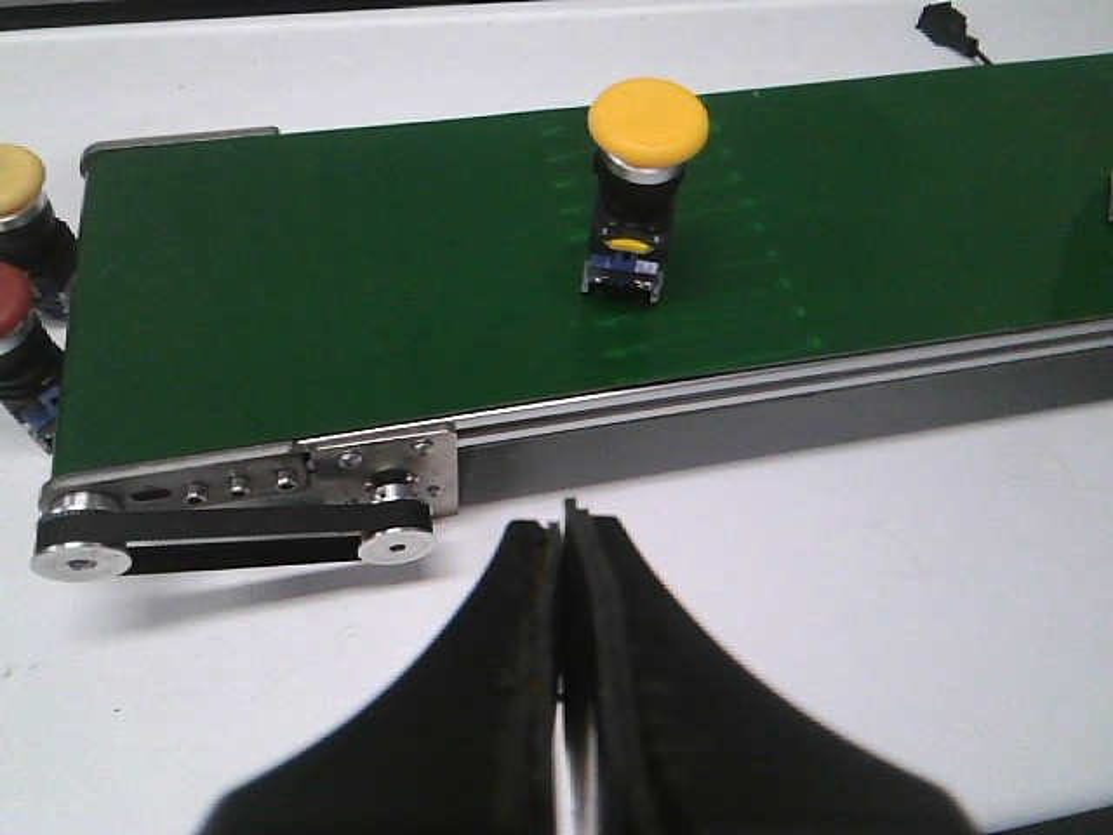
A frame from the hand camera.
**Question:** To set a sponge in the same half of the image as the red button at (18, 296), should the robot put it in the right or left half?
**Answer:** left

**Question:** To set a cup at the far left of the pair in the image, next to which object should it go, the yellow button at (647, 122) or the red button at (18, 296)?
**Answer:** the red button

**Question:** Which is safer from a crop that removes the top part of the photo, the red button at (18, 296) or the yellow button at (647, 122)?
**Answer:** the red button

